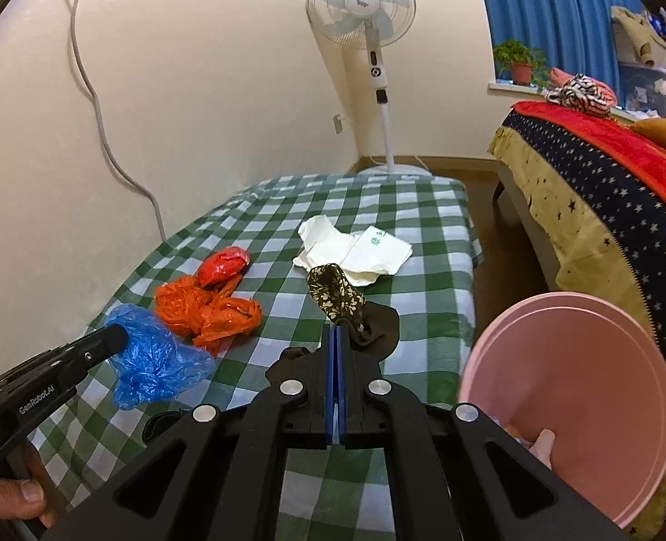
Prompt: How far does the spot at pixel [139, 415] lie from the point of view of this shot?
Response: 19.2 centimetres

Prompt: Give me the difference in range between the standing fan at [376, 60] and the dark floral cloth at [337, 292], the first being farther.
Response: 82.1 centimetres

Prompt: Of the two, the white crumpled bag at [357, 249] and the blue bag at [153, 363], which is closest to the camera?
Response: the blue bag

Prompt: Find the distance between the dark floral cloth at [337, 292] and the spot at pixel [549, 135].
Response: 65.8 centimetres

